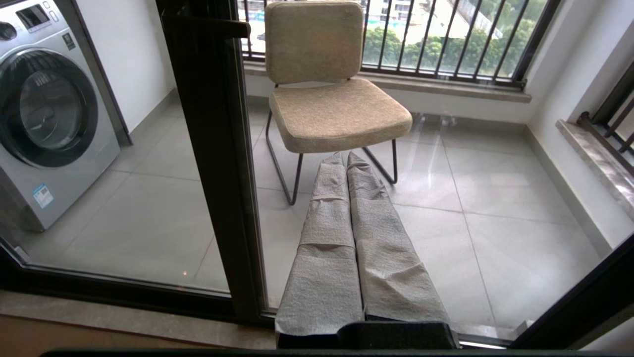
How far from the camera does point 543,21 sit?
1745 mm

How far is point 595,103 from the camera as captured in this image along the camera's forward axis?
5.195 feet

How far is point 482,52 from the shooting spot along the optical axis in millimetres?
1917

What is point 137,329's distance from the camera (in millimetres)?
1120

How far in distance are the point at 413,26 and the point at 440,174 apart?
891mm

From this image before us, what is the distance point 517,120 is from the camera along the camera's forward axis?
2025 mm

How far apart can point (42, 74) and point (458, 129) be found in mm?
2133

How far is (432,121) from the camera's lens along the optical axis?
6.964 feet

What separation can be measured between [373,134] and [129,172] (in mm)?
1294

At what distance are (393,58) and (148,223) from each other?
1.688 m

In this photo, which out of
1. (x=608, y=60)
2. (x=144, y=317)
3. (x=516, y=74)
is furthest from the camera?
(x=516, y=74)

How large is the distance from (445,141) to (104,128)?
6.126ft

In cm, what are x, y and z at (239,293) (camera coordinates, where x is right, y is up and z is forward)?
(-24.4, -31.0, 98.9)

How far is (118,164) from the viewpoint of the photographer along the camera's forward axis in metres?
1.700

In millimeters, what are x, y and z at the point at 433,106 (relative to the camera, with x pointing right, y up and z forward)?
(734, 549, 2050)

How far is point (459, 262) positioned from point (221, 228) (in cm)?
107.0

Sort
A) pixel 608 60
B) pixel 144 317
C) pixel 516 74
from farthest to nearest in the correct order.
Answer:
pixel 516 74 → pixel 608 60 → pixel 144 317

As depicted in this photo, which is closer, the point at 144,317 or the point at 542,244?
the point at 144,317

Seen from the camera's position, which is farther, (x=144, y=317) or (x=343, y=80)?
(x=343, y=80)

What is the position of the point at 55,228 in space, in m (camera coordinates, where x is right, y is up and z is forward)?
(-1.192, -0.161, 1.437)

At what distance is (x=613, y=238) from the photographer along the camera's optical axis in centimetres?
131.3

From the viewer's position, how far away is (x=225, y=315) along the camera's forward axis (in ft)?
3.792

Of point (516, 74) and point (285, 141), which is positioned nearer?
point (285, 141)
